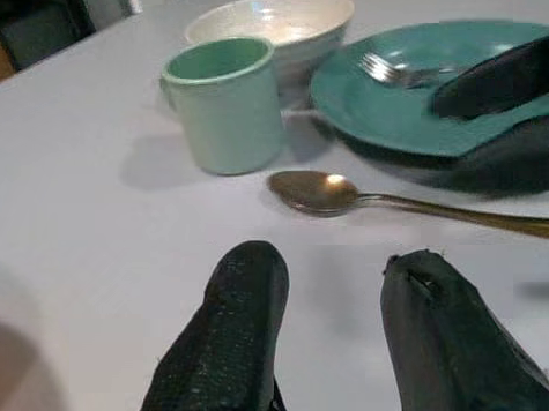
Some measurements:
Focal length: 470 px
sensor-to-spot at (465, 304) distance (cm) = 7.3
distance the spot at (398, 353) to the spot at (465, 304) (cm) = 2.1
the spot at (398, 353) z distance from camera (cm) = 8.8
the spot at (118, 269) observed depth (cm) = 30.2
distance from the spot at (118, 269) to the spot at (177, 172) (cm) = 10.6
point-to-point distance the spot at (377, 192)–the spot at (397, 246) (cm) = 5.4
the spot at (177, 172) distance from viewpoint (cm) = 38.1
